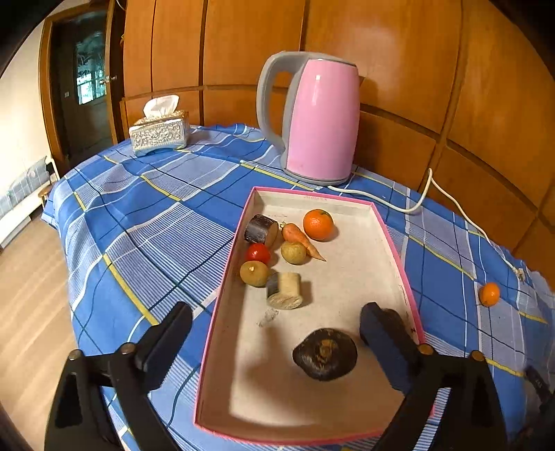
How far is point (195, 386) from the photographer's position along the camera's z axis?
13.9cm

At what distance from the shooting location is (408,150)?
405mm

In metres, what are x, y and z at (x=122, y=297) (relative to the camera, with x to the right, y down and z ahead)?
(-0.170, 0.062, 0.186)

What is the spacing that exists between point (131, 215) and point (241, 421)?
31.7cm

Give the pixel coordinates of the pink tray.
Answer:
(222,288)

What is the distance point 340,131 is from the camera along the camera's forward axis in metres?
0.32

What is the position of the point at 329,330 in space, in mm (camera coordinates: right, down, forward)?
(45, 73, 162)

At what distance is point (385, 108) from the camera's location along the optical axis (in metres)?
0.38

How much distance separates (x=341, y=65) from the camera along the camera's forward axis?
24.2cm

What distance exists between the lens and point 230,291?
20.0cm

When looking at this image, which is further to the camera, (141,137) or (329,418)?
(141,137)

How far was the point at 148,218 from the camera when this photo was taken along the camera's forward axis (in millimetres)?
289

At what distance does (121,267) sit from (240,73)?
0.63 metres

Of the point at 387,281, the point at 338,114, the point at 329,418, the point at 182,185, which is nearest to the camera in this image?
the point at 329,418

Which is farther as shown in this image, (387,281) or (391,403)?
(387,281)

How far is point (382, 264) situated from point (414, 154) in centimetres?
34.9

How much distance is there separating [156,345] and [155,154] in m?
0.58

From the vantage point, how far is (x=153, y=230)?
0.27m
